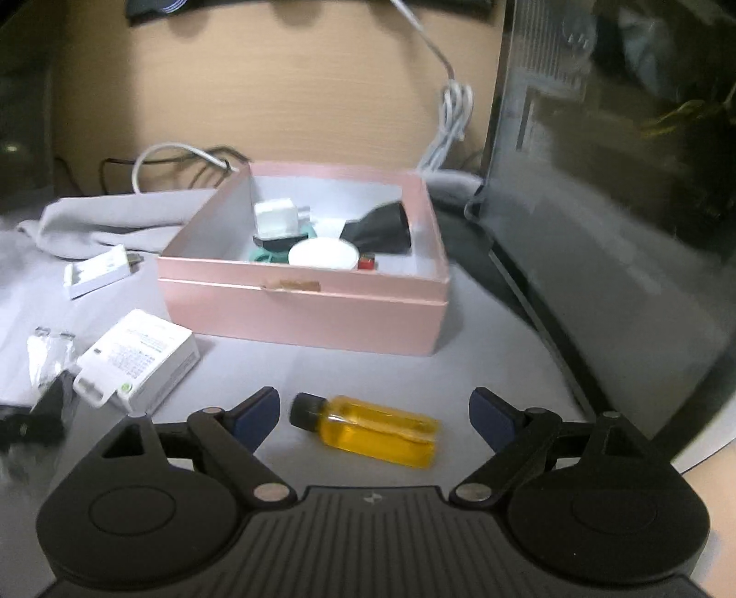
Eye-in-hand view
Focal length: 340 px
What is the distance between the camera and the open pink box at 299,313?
8.5 inches

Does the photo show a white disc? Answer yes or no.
yes

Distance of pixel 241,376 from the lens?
8.6 inches

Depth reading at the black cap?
7.0 inches

